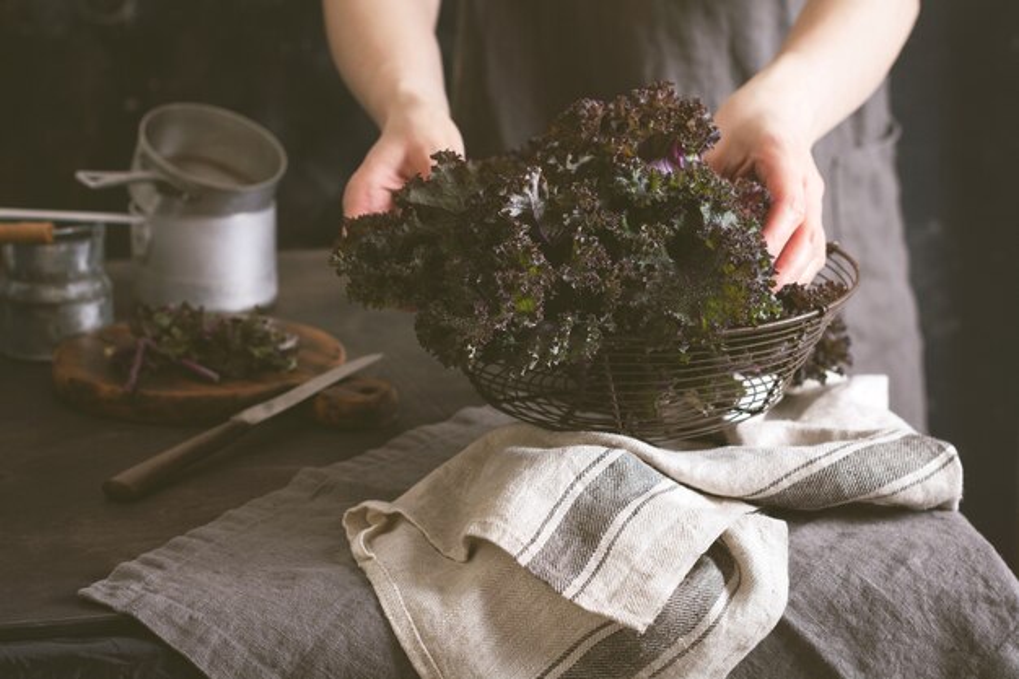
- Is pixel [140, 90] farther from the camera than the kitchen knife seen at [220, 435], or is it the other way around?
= pixel [140, 90]
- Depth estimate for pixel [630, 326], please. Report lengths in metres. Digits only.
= 1.33
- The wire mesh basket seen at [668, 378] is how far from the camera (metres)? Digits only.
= 1.36
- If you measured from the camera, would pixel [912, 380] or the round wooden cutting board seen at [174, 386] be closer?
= round wooden cutting board seen at [174, 386]
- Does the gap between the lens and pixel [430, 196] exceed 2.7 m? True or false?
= False.
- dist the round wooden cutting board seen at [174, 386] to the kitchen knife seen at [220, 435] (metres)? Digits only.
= 0.13
